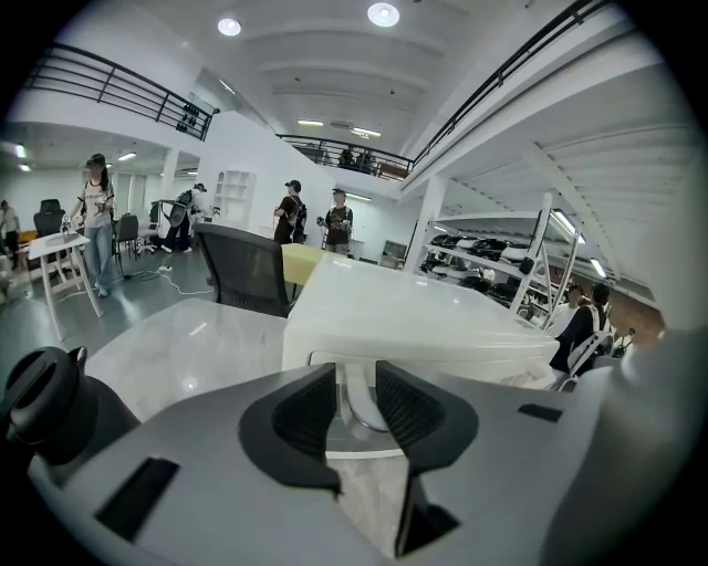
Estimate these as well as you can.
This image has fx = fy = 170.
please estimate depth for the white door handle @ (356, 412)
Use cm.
Around 8.2 cm.

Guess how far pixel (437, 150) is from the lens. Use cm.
It's 211.0 cm away.

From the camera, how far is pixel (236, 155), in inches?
It's roughly 109.9 in from the lens.

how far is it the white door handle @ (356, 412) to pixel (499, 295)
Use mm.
They're about 1582 mm apart.

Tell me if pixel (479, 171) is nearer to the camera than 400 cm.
yep

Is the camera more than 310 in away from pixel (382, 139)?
nope

